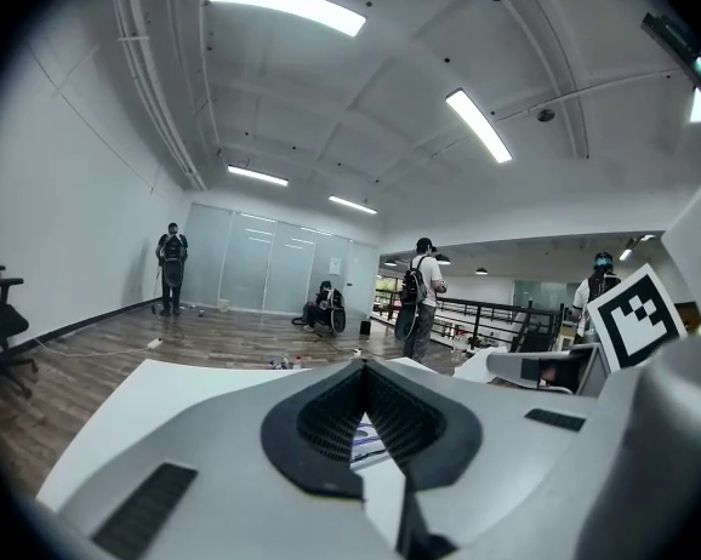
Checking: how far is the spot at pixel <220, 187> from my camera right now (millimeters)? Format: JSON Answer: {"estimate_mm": 3577}
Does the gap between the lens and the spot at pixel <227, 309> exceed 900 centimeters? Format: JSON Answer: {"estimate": false}
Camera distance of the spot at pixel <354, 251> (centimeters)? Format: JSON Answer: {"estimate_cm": 515.9}
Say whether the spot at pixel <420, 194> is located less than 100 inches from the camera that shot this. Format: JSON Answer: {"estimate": false}
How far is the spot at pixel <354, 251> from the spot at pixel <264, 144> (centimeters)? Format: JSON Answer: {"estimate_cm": 343.3}
